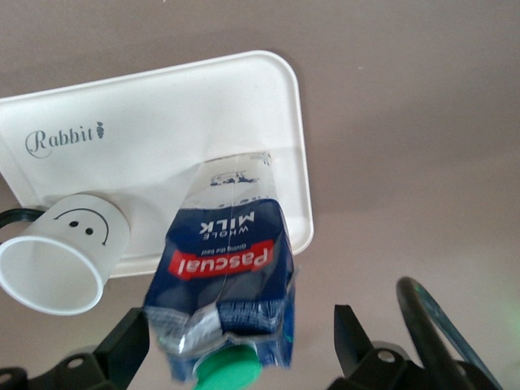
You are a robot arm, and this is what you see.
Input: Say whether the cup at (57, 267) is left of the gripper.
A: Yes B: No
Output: A
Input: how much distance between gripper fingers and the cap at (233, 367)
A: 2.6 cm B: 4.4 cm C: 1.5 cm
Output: B
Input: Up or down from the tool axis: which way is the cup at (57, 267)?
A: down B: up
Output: A
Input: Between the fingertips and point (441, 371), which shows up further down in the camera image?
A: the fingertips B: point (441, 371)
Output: B
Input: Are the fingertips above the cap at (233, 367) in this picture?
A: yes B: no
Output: A
